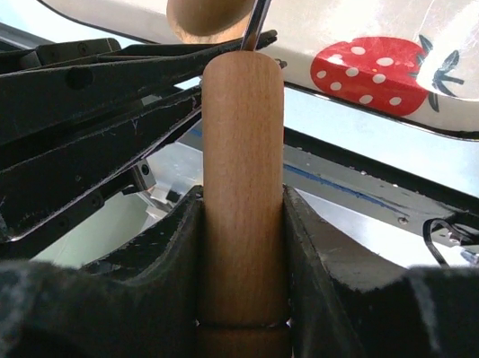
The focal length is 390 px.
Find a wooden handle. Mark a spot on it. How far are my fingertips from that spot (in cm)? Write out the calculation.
Where the fingertips would meet: pixel (243, 189), depth ≈ 14.9 cm
Wooden handle: pixel (243, 286), depth ≈ 11.0 cm
Ahead = object depth − fingertip depth = 11.0 − 14.9 = -3.9 cm
Right of the fingertips ≈ 0.0 cm
Down from the fingertips ≈ 2.4 cm
Straight-line distance = √(ahead² + right² + down²) = √((-3.9)² + 0.0² + 2.4²) = 4.6 cm
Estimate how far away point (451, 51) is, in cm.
19.5
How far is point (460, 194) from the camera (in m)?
0.35
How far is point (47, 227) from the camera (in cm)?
13.2
